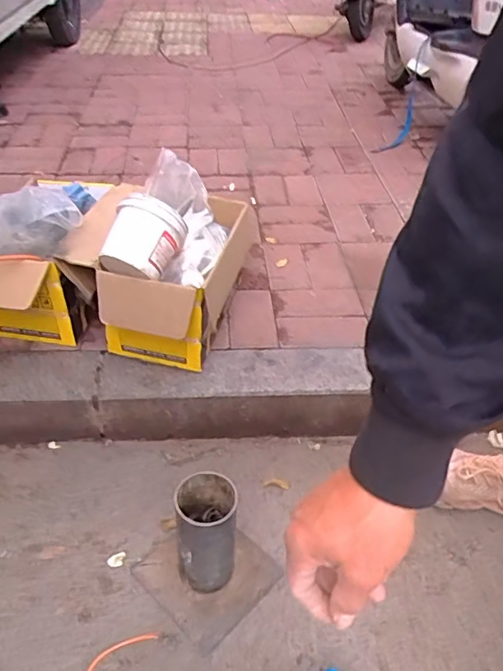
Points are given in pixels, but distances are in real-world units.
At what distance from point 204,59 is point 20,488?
2133 millimetres

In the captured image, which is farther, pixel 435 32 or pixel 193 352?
pixel 435 32

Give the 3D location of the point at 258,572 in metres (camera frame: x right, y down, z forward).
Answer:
(0.012, 0.382, 0.862)

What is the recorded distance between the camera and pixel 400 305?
1.074 ft

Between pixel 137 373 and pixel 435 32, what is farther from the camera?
pixel 435 32

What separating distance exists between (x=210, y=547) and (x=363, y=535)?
17.50 inches

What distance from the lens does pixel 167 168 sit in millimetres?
1058

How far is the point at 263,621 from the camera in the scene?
0.803 m

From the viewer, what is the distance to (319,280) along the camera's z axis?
4.131ft

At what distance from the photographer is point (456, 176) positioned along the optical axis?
29.7 centimetres

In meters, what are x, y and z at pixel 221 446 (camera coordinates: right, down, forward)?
(-0.059, 0.219, 1.057)

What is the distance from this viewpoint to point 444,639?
0.797 m

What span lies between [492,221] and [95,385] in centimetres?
80.4

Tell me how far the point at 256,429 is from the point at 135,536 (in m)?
0.305

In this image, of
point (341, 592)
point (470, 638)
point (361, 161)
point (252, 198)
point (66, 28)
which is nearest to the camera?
point (341, 592)

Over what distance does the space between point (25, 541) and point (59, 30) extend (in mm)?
2050

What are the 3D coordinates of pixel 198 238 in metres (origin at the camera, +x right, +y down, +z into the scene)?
(-0.102, -0.187, 1.036)

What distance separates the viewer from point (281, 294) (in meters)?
1.213

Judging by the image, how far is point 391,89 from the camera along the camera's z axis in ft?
7.598

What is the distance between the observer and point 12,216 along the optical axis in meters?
0.893

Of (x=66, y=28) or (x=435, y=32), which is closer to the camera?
(x=435, y=32)

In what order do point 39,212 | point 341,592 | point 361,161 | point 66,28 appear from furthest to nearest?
point 66,28
point 361,161
point 39,212
point 341,592

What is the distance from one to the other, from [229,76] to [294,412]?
1.805m
